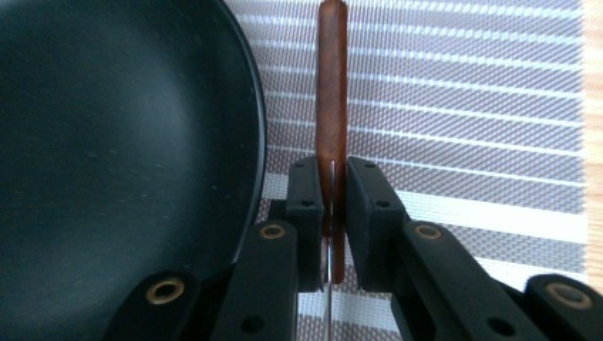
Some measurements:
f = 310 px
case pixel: No case visible
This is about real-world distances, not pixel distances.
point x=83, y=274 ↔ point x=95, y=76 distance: 9.8 centimetres
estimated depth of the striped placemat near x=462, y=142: 13.8 centimetres
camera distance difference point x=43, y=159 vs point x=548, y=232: 2.4 centimetres
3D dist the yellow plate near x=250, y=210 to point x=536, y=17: Not visible
